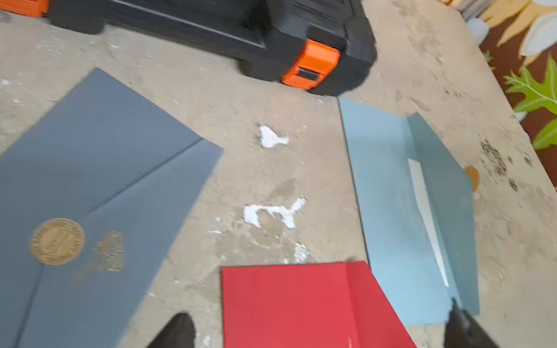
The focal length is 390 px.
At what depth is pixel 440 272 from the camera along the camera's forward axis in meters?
0.39

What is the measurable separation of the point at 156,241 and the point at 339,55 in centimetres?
21.1

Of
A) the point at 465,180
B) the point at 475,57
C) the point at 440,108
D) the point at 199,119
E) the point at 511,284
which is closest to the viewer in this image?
the point at 199,119

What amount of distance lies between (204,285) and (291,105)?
181mm

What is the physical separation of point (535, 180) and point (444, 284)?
13.49 inches

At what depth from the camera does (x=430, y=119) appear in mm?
510

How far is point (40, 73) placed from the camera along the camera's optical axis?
0.28 metres

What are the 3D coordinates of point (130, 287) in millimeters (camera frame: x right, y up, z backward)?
(-85, -60, -255)

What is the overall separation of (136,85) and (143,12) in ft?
0.18

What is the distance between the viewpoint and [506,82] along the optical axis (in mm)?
759

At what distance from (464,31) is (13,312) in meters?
0.79

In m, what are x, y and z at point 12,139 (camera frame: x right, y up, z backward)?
(-0.158, 0.022, -0.256)

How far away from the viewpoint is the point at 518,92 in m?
0.74

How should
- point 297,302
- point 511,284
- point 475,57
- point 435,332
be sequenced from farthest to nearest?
point 475,57 > point 511,284 > point 435,332 > point 297,302

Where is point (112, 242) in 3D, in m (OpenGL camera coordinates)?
(-0.098, -0.036, -0.259)

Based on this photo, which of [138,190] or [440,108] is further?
[440,108]

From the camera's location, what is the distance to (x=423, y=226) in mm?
406

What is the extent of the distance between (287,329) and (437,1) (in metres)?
0.75

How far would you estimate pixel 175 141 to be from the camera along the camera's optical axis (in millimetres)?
307

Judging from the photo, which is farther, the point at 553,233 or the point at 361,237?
the point at 553,233

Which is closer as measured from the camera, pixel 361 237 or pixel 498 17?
pixel 361 237

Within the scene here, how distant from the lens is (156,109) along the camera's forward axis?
311mm

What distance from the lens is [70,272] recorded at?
0.24 metres
